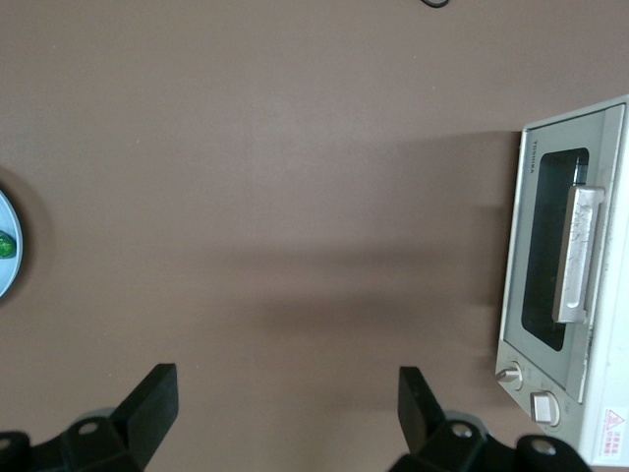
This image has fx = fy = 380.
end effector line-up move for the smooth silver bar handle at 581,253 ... 262 mm to the right, then 11 mm up.
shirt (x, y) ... No shirt in view.
